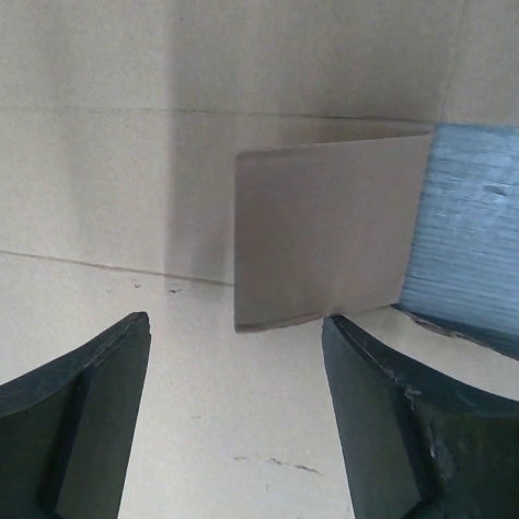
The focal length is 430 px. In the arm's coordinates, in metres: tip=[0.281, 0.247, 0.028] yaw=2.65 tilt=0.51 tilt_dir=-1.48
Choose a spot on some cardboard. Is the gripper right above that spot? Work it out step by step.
Cardboard: at (325, 212)
Spot straight below the gripper: (245, 296)
Gap right in the image: about 0.029 m
Gap up in the image: about 0.042 m
Image right, in the arm's axes = (cos(yaw), sin(yaw)) = (cos(2.65), sin(2.65)) = (-0.882, 0.472)
Image up, in the arm's axes = (-sin(yaw), cos(yaw)) = (-0.472, -0.882)
Move = gap right * image right + gap up * image up = 0.029 * (-0.882, 0.472) + 0.042 * (-0.472, -0.882) = (-0.045, -0.023) m
New position = tip + move = (0.281, 0.247) + (-0.045, -0.023) = (0.236, 0.224) m
Distance to move = sqrt((-0.045)^2 + (-0.023)^2) = 0.051 m
Lined up (within 0.02 m)? 0.051 >= 0.02, so no
